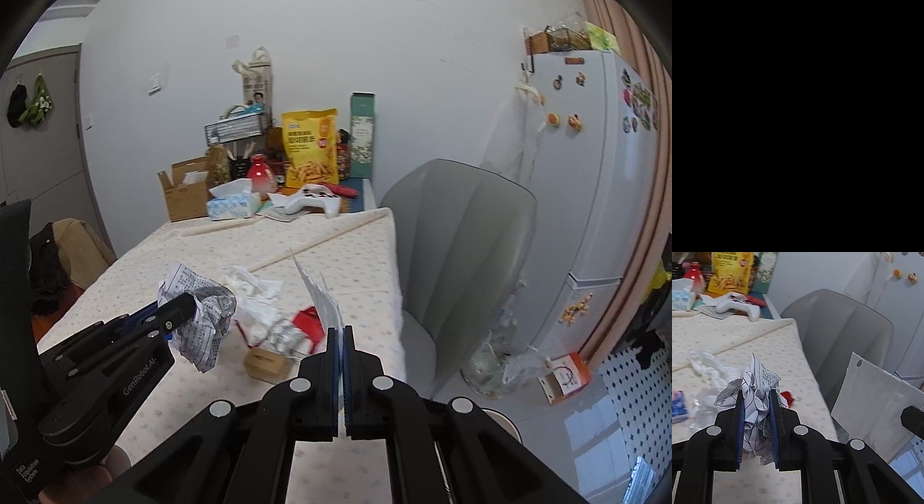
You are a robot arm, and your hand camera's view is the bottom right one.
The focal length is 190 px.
### Measured from the camera, is the crumpled printed paper located at <756, 391> farther than pixel <717, 382>?
no

### How far from pixel <703, 382> is the crumpled printed paper located at <756, 391>? Use inches.
9.8 in

### How far back from the lens is pixel <700, 382>? Use inches.
12.2 in

### Okay, pixel <729, 475> versus pixel <811, 488>: which one's closer to the camera?
pixel <811, 488>

### does pixel <704, 341> sit further than 7 in away from the lens
yes

### Can you estimate how far pixel <819, 283> is from pixel <811, 488>? Use inches.
47.4 in

### Distance, pixel <704, 341> to pixel <729, 475>? Use inches.
12.8 in

